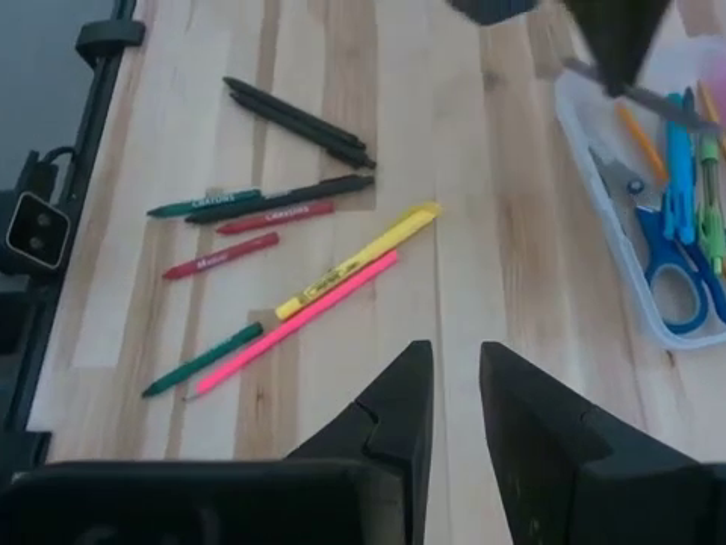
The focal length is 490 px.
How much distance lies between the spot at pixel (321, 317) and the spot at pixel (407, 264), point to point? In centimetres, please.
~7.0 centimetres
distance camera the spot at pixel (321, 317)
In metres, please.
~0.340 metres
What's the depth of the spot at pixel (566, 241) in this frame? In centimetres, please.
~33.4 centimetres
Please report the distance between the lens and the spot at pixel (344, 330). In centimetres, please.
~33.4 centimetres
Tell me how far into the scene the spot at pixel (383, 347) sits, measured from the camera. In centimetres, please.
~32.5 centimetres
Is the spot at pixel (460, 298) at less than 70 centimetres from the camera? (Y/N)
Y
